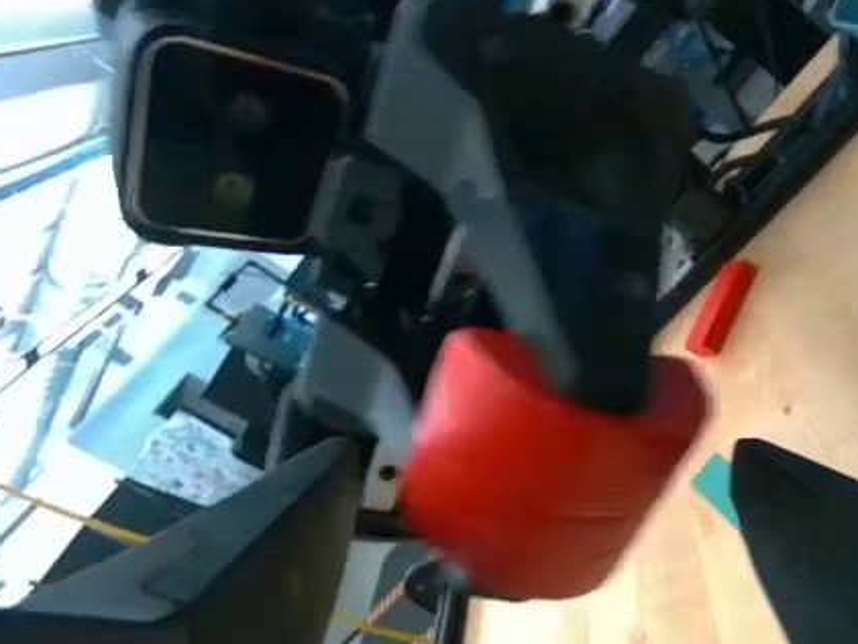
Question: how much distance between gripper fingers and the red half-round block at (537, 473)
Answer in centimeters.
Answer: 3.0 cm in a straight line.

